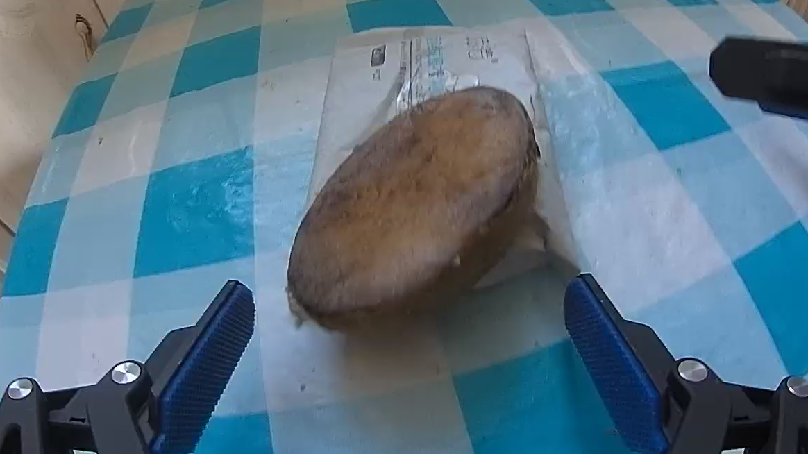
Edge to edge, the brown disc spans 8.3 centimeters.
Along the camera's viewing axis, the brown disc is 11.1 centimeters out.
